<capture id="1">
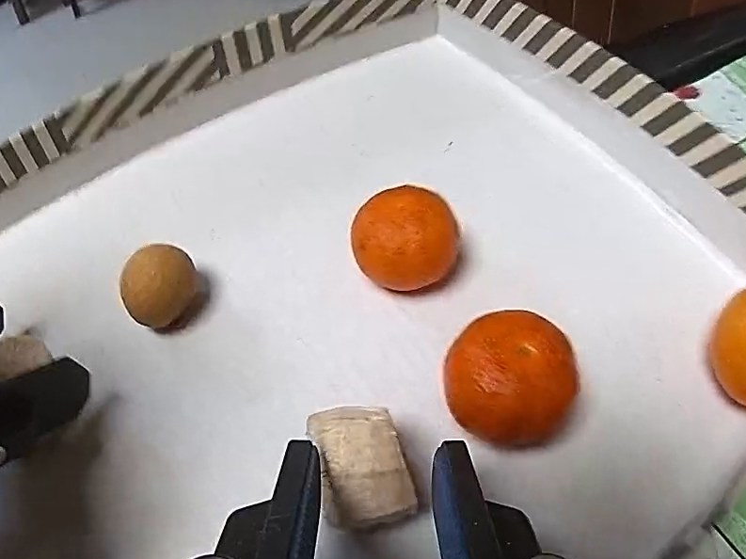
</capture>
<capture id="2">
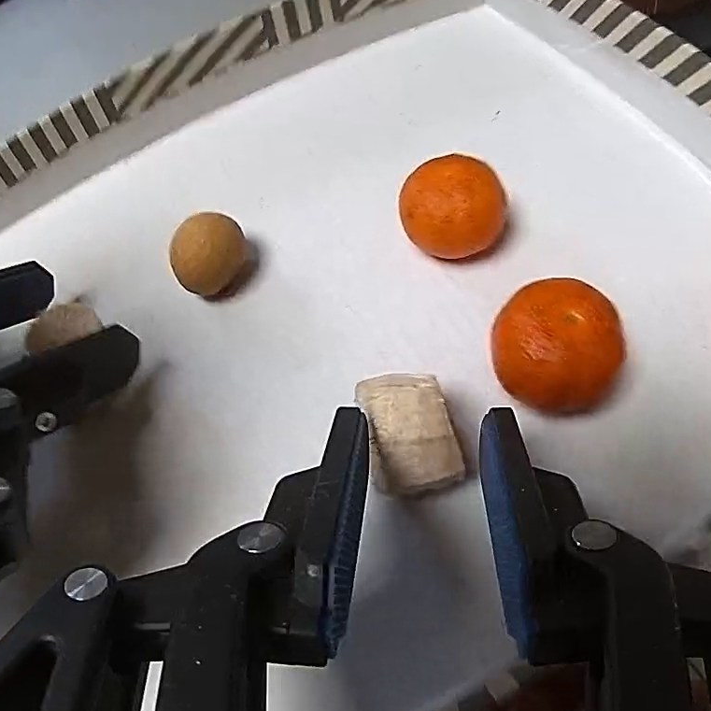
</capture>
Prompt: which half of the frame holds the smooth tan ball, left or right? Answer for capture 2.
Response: left

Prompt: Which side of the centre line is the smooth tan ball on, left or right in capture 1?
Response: left

